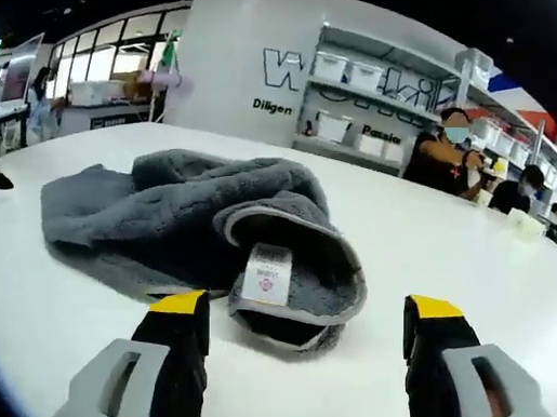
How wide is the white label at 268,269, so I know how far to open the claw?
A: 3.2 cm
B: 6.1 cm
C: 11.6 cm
A
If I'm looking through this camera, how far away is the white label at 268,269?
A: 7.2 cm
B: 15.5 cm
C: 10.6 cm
B
